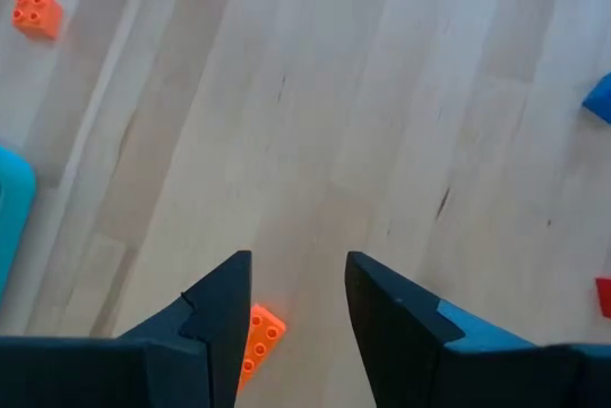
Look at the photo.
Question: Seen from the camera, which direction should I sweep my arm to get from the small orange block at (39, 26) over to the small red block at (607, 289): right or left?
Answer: Right.

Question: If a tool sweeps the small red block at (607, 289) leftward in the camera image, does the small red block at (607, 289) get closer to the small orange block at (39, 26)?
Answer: Yes.

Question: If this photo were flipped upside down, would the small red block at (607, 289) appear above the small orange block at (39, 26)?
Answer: Yes.

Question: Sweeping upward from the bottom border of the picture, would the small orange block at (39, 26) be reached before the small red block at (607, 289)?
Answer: No.

